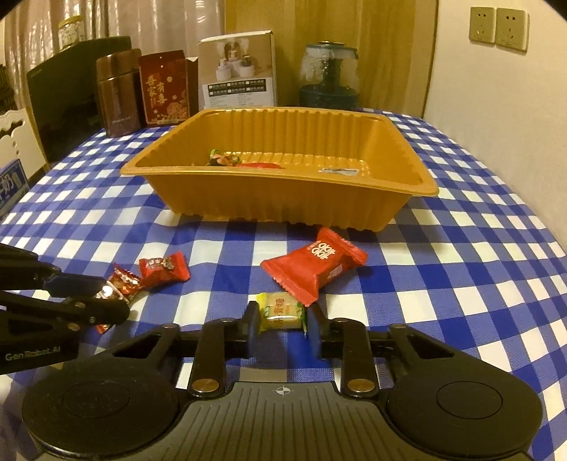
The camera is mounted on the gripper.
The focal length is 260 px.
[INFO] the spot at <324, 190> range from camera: 202 millimetres
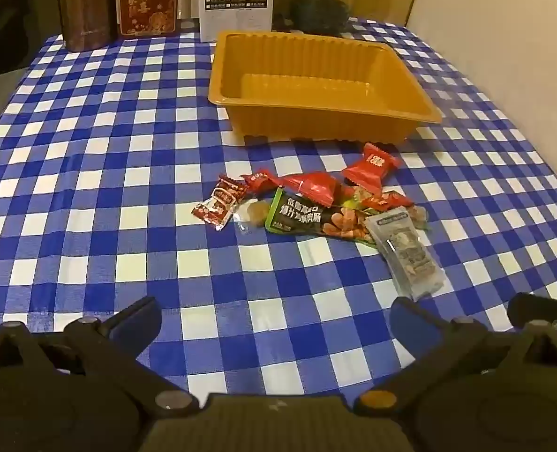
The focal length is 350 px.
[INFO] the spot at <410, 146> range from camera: 441 millimetres
